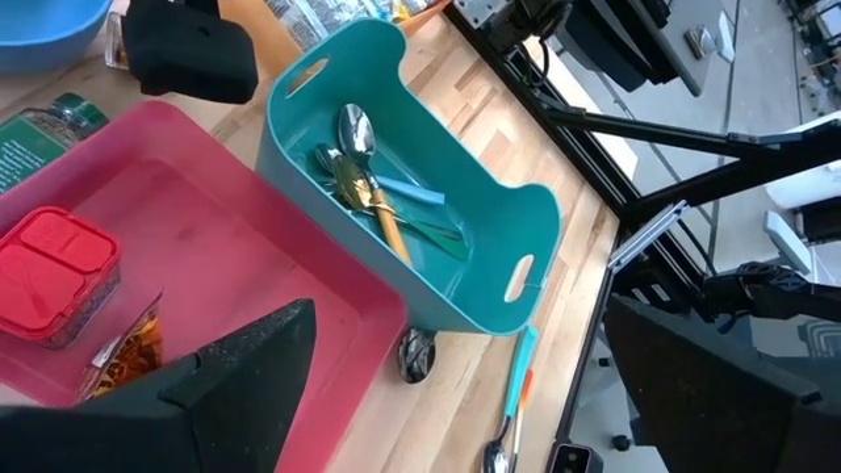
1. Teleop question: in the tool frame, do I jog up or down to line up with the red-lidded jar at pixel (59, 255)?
Move the gripper down.
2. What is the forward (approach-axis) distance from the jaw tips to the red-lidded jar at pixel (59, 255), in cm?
Roughly 11.4 cm ahead of the tips.
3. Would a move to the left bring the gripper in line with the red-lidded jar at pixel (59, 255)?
yep
